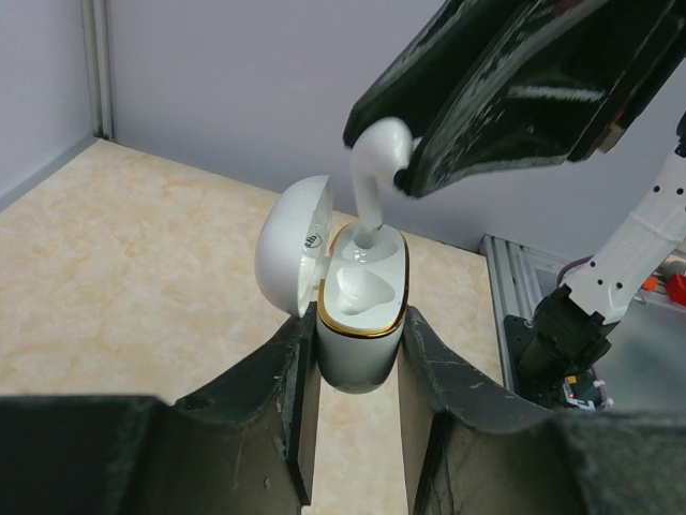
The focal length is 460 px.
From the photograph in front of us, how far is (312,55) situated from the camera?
0.727m

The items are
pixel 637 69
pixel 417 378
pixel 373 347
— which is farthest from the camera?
pixel 637 69

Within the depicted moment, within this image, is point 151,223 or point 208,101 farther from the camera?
point 208,101

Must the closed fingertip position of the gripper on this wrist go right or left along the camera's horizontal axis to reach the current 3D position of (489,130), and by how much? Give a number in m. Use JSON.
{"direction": "right", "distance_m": 0.037}

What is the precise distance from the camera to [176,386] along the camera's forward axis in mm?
497

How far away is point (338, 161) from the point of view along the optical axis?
2.731 ft

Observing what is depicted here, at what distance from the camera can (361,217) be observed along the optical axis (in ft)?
0.420

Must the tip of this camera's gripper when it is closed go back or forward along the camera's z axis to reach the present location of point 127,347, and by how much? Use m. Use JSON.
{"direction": "forward", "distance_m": 0.368}

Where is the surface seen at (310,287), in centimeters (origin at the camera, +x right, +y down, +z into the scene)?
(-0.8, 0.8, 12.1)

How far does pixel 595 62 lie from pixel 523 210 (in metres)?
0.749

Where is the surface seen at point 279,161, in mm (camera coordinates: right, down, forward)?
(-116, -175, 850)

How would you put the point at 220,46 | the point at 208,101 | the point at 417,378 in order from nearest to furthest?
1. the point at 417,378
2. the point at 220,46
3. the point at 208,101

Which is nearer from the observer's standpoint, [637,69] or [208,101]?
[637,69]

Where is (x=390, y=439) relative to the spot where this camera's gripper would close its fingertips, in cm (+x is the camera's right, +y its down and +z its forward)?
(4.9, 18.2, 36.2)

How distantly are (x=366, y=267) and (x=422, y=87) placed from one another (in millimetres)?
48

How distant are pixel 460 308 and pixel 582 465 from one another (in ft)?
2.290

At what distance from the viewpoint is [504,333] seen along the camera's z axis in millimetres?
682

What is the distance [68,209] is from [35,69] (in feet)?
0.675

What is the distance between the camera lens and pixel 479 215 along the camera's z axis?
859 millimetres

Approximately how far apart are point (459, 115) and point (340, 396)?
470mm

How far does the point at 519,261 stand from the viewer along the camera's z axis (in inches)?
33.05

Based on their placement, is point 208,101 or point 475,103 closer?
point 475,103

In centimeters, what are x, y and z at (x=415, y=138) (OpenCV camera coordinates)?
(1.8, -3.0, 11.6)

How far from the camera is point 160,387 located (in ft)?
1.611

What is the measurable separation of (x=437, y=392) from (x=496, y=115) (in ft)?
0.275

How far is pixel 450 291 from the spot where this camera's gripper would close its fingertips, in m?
0.607

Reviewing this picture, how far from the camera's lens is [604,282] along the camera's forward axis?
1.669ft
